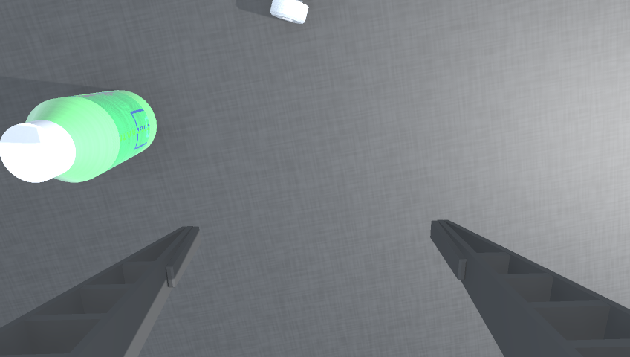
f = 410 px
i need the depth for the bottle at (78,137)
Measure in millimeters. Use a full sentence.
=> Relative to the camera, the bottle at (78,137) sits at a depth of 219 mm.
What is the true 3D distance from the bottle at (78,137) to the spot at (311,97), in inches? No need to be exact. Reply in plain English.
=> Straight-line distance, the bottle at (78,137) to the spot at (311,97): 6 in.
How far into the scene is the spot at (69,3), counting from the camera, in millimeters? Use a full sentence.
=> From the viewpoint of this photo, the spot at (69,3) is 286 mm away.
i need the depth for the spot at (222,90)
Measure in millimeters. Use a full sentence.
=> The depth of the spot at (222,90) is 306 mm.
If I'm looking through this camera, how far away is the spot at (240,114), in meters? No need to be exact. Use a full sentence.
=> The spot at (240,114) has a depth from the camera of 0.31 m.
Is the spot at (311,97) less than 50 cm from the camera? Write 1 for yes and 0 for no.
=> 1
